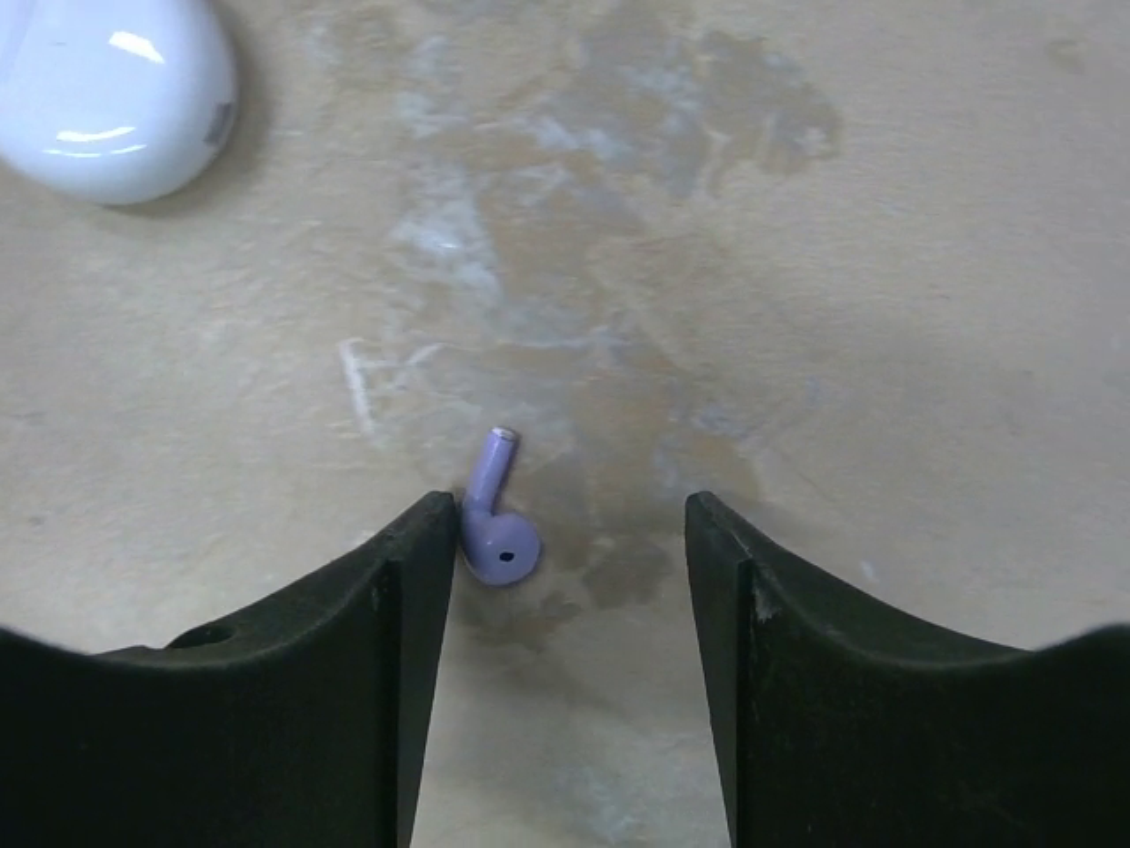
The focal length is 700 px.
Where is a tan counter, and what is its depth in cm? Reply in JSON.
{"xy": [848, 265], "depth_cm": 15.7}
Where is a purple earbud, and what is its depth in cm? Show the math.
Position in the image: (498, 530)
Opposite edges: (481, 450), (510, 583)
Span in pixels = sqrt((510 - 481)^2 + (583 - 450)^2) = 136 px
True span: about 3.0 cm
Distance = focal length * true span / span in pixels = 700 * 3.0 / 136 = 15.4 cm
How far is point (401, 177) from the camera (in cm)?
14.9
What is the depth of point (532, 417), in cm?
15.4
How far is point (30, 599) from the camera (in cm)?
15.0
